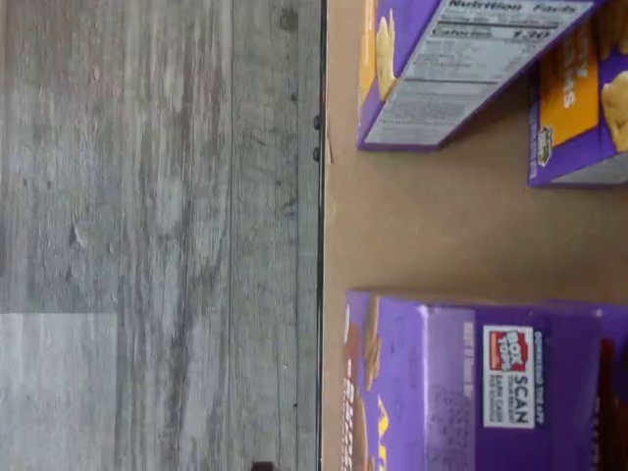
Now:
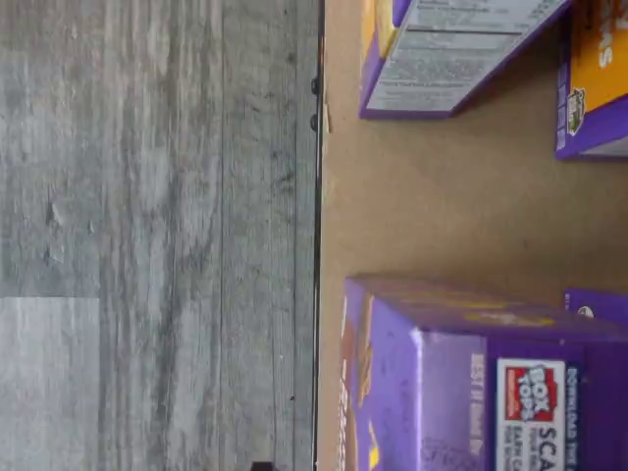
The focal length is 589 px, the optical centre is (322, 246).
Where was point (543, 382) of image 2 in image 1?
[517, 342]
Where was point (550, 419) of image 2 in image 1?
[523, 369]
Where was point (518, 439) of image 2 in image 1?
[499, 384]
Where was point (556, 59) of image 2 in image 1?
[528, 100]
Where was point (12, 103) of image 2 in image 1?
[38, 136]
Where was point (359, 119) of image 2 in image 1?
[357, 151]
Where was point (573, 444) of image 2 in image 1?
[541, 388]
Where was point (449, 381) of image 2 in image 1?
[448, 342]
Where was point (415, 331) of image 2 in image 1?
[422, 306]
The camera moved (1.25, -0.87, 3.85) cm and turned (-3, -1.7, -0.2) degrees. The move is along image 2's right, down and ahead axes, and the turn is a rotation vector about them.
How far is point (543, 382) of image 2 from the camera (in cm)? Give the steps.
Same point in image 1: (517, 342)
Lens distortion: small
Corrected for the turn = (517, 342) rotated by (3, 1.7, 0.2) degrees = (535, 312)
Shift in y = 312 - 382 = -70 px
Pixels from centre = 312 - 246 = 66 px
Depth = (focal length × move down - pixels from centre × move ahead) / shift = (589 × (-0.87) - 66 × 3.85) / (-70) = (-512.43 - 254.1) / (-70) = -766.53 / (-70) = 11.0 cm
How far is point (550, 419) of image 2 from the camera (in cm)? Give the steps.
Same point in image 1: (523, 369)
Lens distortion: small
Corrected for the turn = (523, 369) rotated by (3, 1.7, 0.2) degrees = (540, 339)
Shift in y = 339 - 419 = -80 px
Pixels from centre = 339 - 246 = 93 px
Depth = (focal length × move down - pixels from centre × move ahead) / shift = (589 × (-0.87) - 93 × 3.85) / (-80) = (-512.43 - 358.05) / (-80) = -870.48 / (-80) = 10.9 cm
